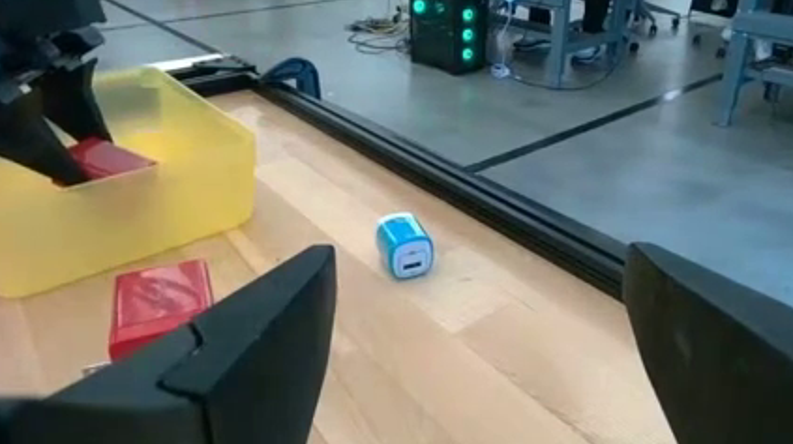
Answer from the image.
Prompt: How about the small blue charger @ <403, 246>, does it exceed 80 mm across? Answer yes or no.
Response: No.

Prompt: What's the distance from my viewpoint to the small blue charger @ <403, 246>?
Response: 38.2 cm.

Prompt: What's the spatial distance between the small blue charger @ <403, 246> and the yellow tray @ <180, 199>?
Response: 16.7 cm.

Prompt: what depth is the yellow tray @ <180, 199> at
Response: 42.6 cm.

